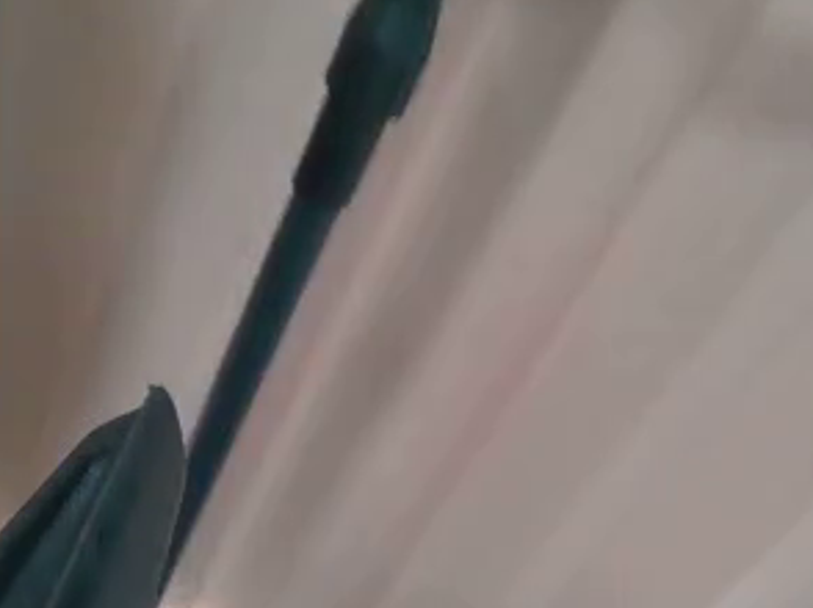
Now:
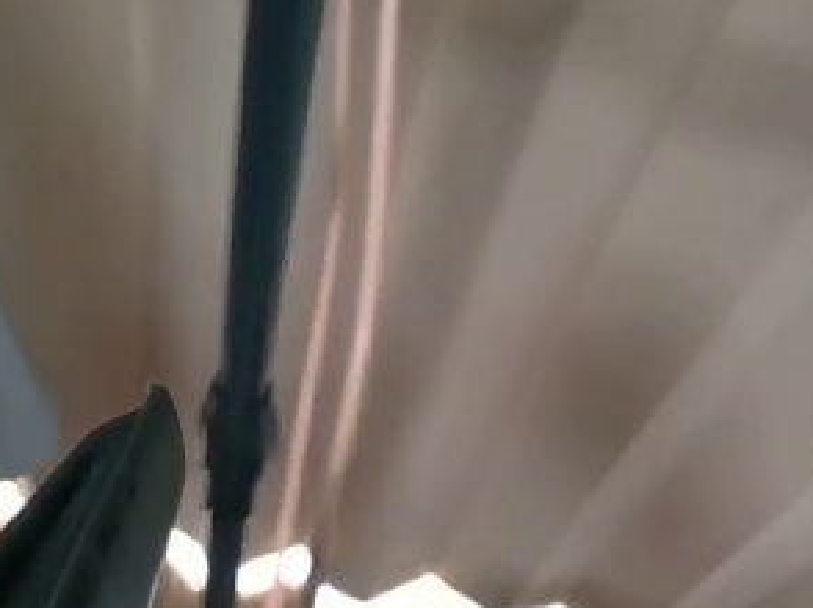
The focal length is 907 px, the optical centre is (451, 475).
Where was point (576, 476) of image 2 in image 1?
[538, 510]
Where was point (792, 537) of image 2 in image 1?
out of view
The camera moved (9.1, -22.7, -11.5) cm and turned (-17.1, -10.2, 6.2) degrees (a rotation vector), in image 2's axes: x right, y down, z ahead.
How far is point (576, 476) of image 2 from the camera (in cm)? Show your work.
Same point in image 1: (538, 510)
Lens distortion: small
With the camera's turn undone = (538, 510) rotated by (17.1, 10.2, -6.2) degrees = (701, 210)
Shift in y = 210 − 476 = -266 px
Pixels from centre = 210 − 475 = -265 px
Depth = (focal length × move down − pixels from centre × move ahead) / shift = (907 × (-22.7) − (-265) × (-11.5)) / (-266) = (-20588.9 − 3047.5) / (-266) = -23636.4 / (-266) = 88.9 cm
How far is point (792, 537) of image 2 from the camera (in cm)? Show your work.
Same point in image 1: out of view, so can't triangulate
Depth by eye ≈ 95.3 cm
